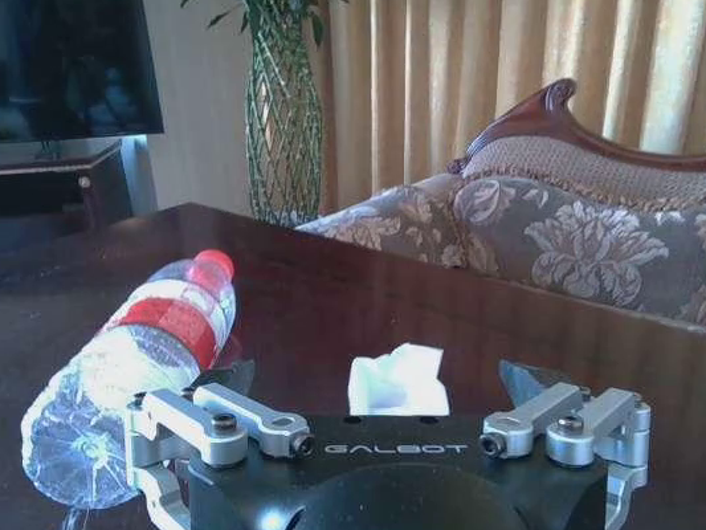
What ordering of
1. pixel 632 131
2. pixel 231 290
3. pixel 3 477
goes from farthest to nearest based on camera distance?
1. pixel 632 131
2. pixel 231 290
3. pixel 3 477

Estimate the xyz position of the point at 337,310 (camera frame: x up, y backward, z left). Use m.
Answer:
(-0.034, -0.394, 0.012)

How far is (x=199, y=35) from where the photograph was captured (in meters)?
2.515

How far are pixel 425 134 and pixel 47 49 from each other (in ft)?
5.237

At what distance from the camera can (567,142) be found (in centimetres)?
146.3

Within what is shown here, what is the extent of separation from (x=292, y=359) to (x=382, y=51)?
2.282 meters

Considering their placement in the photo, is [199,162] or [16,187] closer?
[16,187]

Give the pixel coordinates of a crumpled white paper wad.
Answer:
[395,382]

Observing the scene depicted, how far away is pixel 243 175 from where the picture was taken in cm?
287.5

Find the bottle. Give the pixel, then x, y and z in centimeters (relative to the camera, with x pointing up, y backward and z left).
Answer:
(135, 367), at (-4.7, -23.7, 9.9)

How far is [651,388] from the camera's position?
0.947 ft

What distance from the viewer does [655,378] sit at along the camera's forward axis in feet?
0.975

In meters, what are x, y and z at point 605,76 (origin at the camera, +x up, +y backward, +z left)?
(0.689, -1.855, -0.922)

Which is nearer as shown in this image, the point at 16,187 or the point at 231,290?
the point at 231,290

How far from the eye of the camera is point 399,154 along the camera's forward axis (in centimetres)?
249.6

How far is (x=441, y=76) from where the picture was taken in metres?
2.244

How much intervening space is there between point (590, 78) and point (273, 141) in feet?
3.956

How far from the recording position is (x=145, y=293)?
30.0cm

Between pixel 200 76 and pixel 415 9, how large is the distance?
1.112 meters
